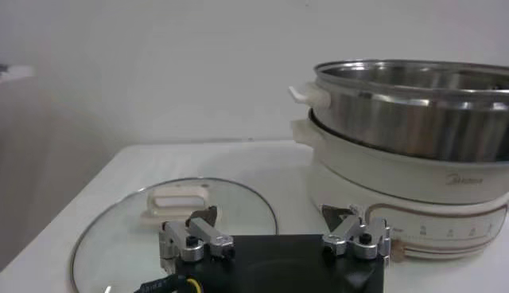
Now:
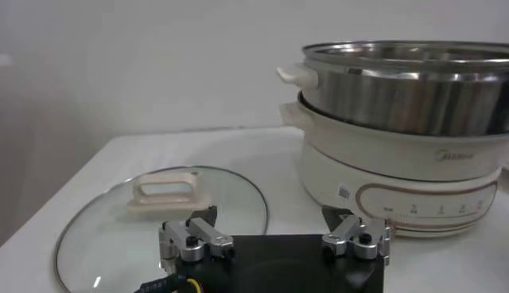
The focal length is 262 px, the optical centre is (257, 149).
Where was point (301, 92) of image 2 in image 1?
[312, 110]
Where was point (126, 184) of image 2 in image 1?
[138, 194]
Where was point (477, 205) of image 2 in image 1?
[487, 228]
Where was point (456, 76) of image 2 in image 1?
[466, 104]
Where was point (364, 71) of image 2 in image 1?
[375, 95]
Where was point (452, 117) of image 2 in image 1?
[462, 143]
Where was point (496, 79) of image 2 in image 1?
[505, 108]
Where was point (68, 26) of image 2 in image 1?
[89, 40]
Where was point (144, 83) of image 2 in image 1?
[158, 95]
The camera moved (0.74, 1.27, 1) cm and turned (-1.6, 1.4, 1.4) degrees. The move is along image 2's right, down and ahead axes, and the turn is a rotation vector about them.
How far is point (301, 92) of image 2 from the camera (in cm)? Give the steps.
Match in image 1: (312, 110)
Lens distortion: small
With the camera's turn undone = (312, 110) rotated by (1.6, -1.4, -1.4) degrees = (305, 101)
Disparity in y = 101 - 92 = 9 px, too small to triangulate
Depth by eye ≈ 39.8 cm
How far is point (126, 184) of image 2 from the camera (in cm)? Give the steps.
Match in image 1: (138, 194)
Lens distortion: small
With the camera's turn undone = (138, 194) rotated by (1.6, -1.4, -1.4) degrees = (132, 190)
Disparity in x = 132 - 126 = 6 px, too small to triangulate
Depth by eye ≈ 46.0 cm
